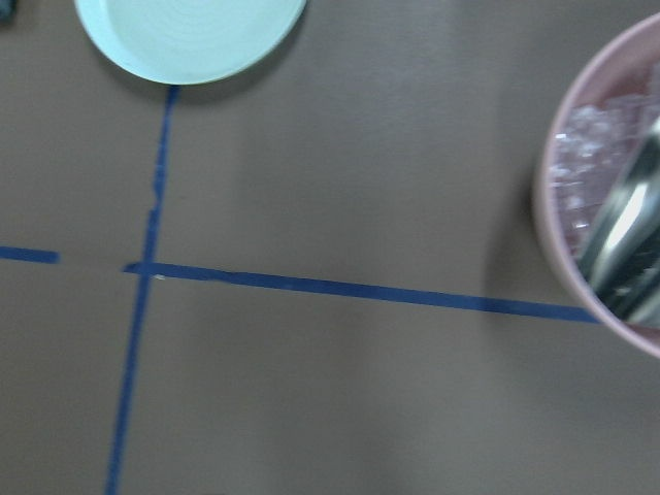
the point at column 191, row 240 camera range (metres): 0.37
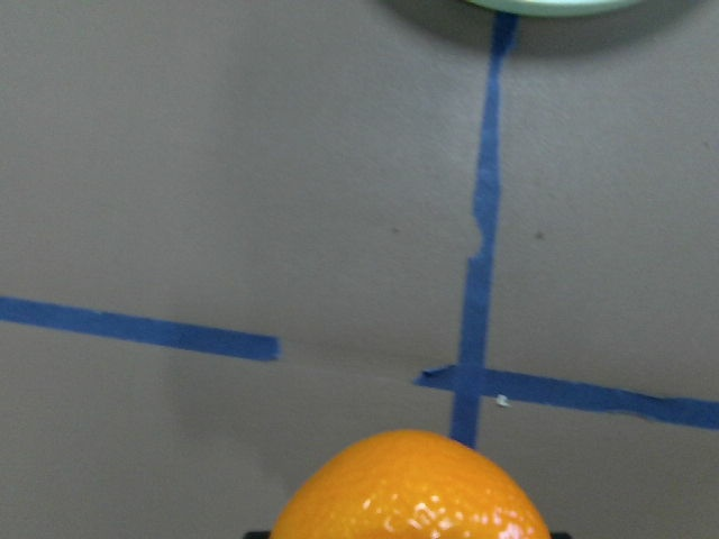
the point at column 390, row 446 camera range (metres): 0.14
